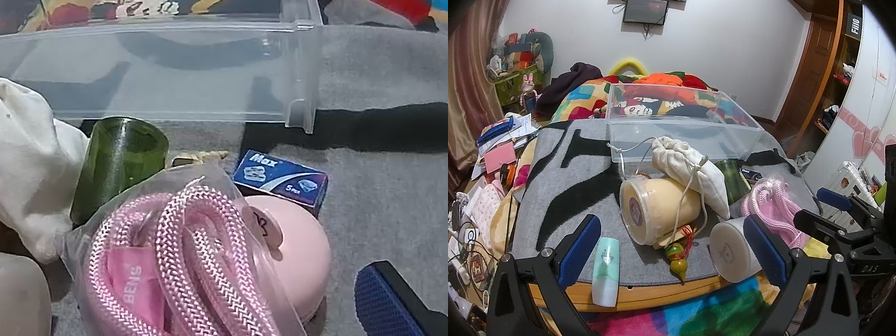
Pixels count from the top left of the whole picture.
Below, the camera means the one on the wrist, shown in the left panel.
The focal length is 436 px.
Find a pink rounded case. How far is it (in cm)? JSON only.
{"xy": [291, 247], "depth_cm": 16.2}
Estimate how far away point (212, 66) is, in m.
0.249
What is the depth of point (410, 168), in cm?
23.1
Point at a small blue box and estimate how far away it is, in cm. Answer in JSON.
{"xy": [281, 174], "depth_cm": 23.2}
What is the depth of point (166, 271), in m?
0.144
